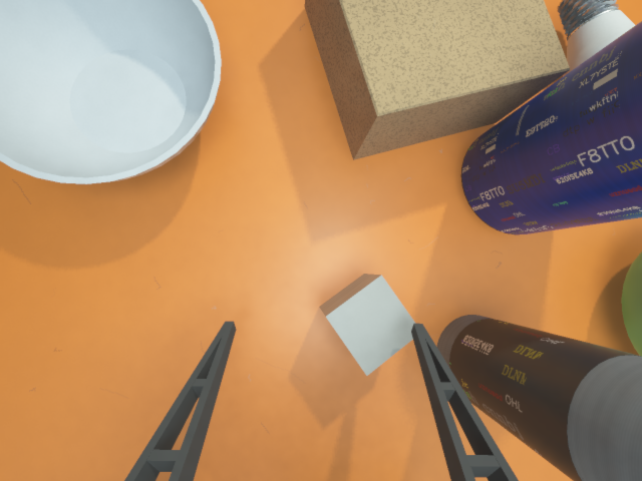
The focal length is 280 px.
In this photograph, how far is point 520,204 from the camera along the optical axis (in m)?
0.145

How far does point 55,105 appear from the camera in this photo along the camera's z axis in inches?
6.15

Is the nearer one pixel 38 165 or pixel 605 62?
pixel 605 62

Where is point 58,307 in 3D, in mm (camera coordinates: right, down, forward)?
(-146, 37, 153)

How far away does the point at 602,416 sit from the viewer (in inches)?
3.20

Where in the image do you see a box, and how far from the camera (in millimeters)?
[430, 65], 131 millimeters

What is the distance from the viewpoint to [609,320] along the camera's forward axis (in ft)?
0.607

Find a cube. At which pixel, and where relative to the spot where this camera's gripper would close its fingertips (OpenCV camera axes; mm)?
(369, 321), offset (23, 0, 8)

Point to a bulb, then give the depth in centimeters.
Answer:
(590, 27), 17.3 centimeters

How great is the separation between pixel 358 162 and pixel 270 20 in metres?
0.112

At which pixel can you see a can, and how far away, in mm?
[566, 150], 112 mm

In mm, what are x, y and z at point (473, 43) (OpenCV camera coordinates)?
(75, -96, 134)

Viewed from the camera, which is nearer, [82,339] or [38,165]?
[38,165]

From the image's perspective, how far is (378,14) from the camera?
13.1cm

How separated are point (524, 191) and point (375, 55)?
0.099m

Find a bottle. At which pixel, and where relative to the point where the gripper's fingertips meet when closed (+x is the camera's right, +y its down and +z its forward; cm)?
[553,394], offset (8.0, 1.4, -3.0)

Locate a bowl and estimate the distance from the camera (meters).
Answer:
[103, 85], 0.164 meters

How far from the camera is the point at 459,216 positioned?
0.596 feet

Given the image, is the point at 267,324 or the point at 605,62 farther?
the point at 267,324

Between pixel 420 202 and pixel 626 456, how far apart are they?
0.445 feet

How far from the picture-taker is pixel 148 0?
15.3 centimetres

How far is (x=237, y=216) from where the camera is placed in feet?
0.550

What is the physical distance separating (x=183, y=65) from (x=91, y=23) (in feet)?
0.173
